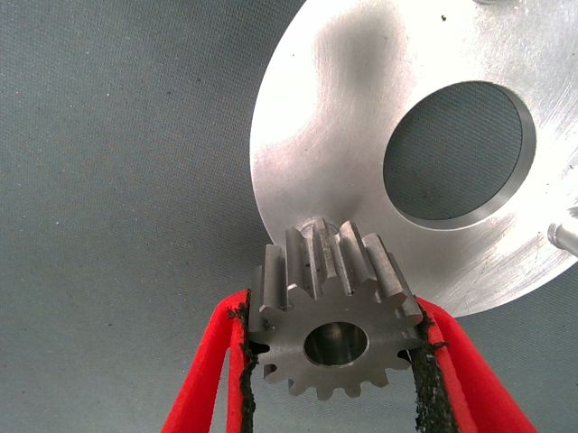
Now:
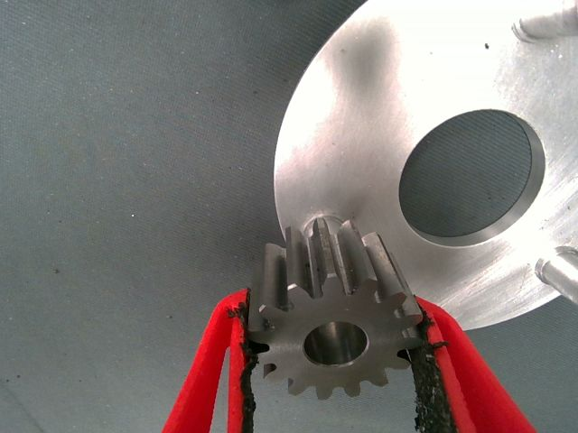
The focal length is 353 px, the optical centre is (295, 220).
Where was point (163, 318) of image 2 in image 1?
[102, 327]
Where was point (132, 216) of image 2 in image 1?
[57, 224]
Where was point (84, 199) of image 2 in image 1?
[5, 209]
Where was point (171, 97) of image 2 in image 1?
[81, 103]
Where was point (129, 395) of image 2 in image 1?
[77, 404]
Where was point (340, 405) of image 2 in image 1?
[293, 409]
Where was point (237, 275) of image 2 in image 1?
[171, 282]
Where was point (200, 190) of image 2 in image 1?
[124, 197]
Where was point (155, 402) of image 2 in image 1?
[105, 411]
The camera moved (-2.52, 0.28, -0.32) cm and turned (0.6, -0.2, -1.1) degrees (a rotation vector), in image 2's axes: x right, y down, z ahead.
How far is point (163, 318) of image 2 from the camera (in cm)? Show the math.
Match in image 1: (102, 327)
Lens distortion: small
Corrected for the turn = (102, 327) rotated by (-0.6, 0.2, 1.1) degrees = (101, 327)
Shift in x = 101 - 163 = -62 px
Pixels from centre = 101 - 295 = -194 px
Depth = (focal length * move right - pixels from centre * move ahead) / shift = (353 * (-2.52) - (-194) * (-0.32)) / (-62) = (-889.56 - 62.08) / (-62) = -951.64 / (-62) = 15.3 cm
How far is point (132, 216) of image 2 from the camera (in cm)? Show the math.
Match in image 1: (57, 224)
Lens distortion: small
Corrected for the turn = (57, 224) rotated by (-0.6, 0.2, 1.1) degrees = (59, 223)
Shift in x = 59 - 132 = -73 px
Pixels from centre = 59 - 295 = -236 px
Depth = (focal length * move right - pixels from centre * move ahead) / shift = (353 * (-2.52) - (-236) * (-0.32)) / (-73) = (-889.56 - 75.52) / (-73) = -965.08 / (-73) = 13.2 cm
